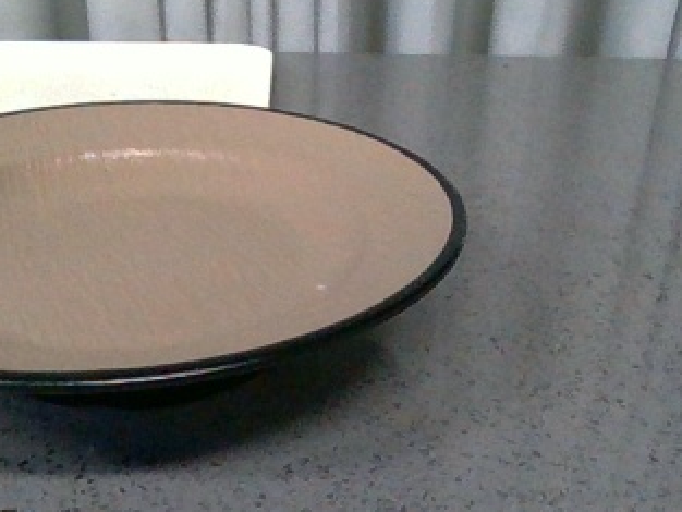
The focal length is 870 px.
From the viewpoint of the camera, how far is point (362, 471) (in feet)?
0.798

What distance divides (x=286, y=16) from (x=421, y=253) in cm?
49.0

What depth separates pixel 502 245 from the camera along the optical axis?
1.283 ft

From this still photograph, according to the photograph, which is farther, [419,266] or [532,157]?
[532,157]

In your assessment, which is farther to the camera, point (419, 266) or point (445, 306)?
point (445, 306)

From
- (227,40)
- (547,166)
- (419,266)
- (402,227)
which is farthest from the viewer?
(227,40)

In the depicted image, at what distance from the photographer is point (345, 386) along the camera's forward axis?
281 millimetres

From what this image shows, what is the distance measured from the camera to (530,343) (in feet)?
1.030

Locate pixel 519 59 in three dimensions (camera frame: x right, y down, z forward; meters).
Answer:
(0.142, -0.155, 0.720)

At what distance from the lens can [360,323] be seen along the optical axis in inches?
8.86

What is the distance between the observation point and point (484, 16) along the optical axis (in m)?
0.752

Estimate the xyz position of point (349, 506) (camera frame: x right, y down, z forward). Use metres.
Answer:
(0.002, 0.068, 0.229)

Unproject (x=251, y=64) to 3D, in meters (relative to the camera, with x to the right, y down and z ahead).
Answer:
(-0.065, -0.138, 0.644)

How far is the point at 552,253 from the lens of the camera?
38.4 centimetres

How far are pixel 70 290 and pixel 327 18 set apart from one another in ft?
1.530

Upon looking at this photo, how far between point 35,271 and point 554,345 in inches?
7.40

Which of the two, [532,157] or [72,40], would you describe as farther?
[72,40]

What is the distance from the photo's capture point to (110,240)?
33.1cm

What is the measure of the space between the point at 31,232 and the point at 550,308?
201mm

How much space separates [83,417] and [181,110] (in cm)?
16.6

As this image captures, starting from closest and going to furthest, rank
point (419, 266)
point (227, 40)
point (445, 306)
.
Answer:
point (419, 266) → point (445, 306) → point (227, 40)

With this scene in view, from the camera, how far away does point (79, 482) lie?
233 millimetres

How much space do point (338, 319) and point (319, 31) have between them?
0.531m
